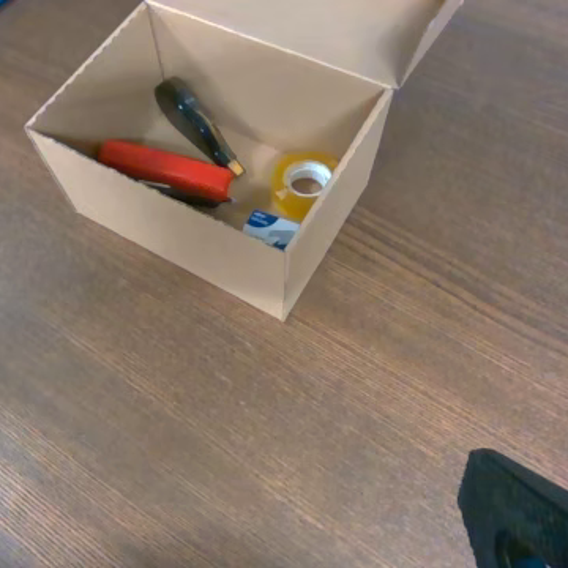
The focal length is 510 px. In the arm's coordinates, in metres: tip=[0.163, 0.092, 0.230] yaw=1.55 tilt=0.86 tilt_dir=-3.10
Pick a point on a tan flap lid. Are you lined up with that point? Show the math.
Tan flap lid: at (369, 37)
Going straight down, the gripper lands at: (252, 504)
Gap right in the image ≈ 0.088 m
Gap up in the image ≈ 0.284 m
Image right, in the arm's axes = (cos(yaw), sin(yaw)) = (cos(1.55), sin(1.55)) = (0.021, 1.000)
Image up, in the arm's axes = (-sin(yaw), cos(yaw)) = (-1.000, 0.021)
Move = gap right × image right + gap up × image up = 0.088 × (0.021, 1.000) + 0.284 × (-1.000, 0.021) = (-0.282, 0.094) m
New position = tip + move = (0.163, 0.092) + (-0.282, 0.094) = (-0.119, 0.186) m
Distance to move = √((-0.282)² + 0.094²) = 0.297 m
Lined up (within 0.02 m)? 0.297 ≥ 0.02, so no
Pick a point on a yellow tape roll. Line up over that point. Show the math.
Yellow tape roll: at (306, 168)
Going straight down, the gripper lands at: (252, 504)
Gap right in the image ≈ 0.048 m
Gap up in the image ≈ 0.238 m
Image right, in the arm's axes = (cos(yaw), sin(yaw)) = (cos(1.55), sin(1.55)) = (0.021, 1.000)
Image up, in the arm's axes = (-sin(yaw), cos(yaw)) = (-1.000, 0.021)
Move = gap right × image right + gap up × image up = 0.048 × (0.021, 1.000) + 0.238 × (-1.000, 0.021) = (-0.237, 0.053) m
New position = tip + move = (0.163, 0.092) + (-0.237, 0.053) = (-0.074, 0.145) m
Distance to move = √((-0.237)² + 0.053²) = 0.243 m
Already lined up (within 0.02 m)? 0.243 ≥ 0.02, so no
